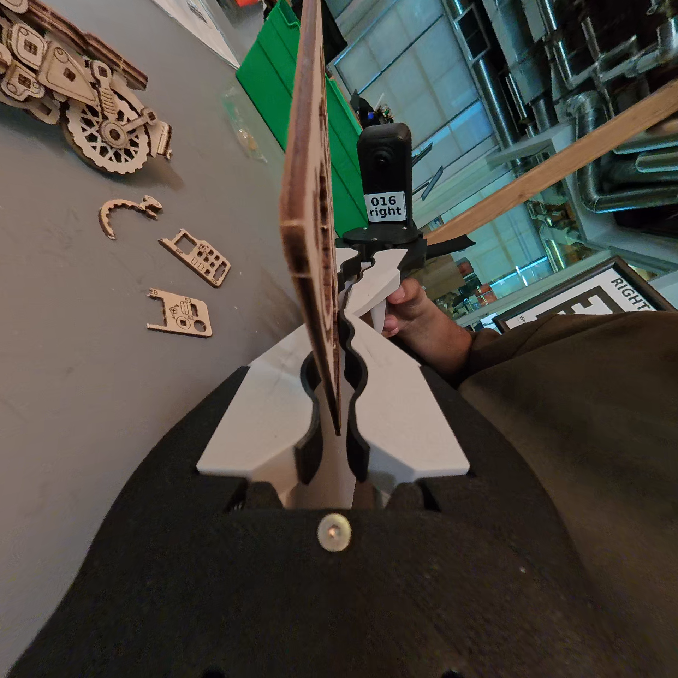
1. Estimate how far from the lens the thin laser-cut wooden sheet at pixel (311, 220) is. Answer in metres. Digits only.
0.052
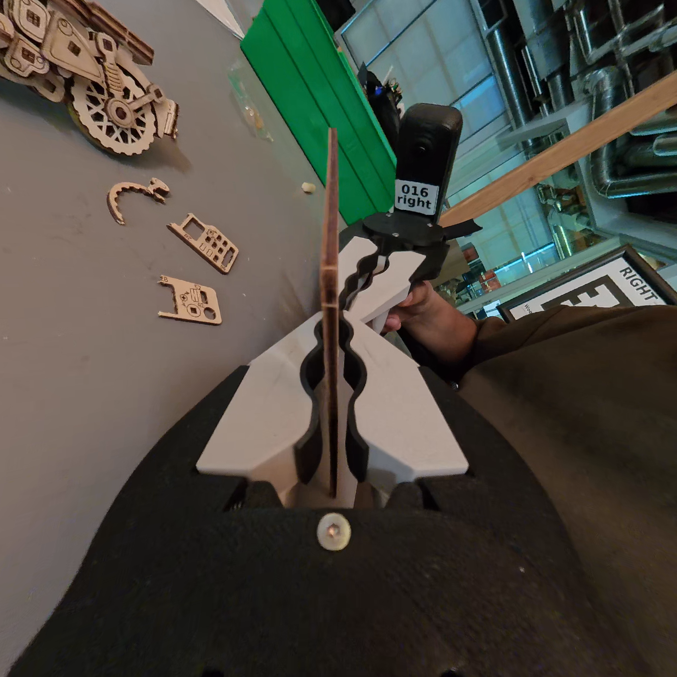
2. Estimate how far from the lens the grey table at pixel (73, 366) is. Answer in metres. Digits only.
0.095
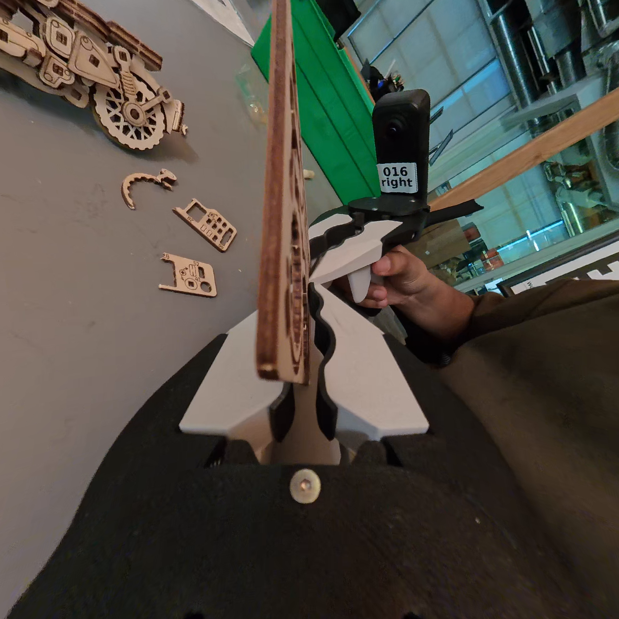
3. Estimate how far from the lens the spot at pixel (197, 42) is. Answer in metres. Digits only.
0.271
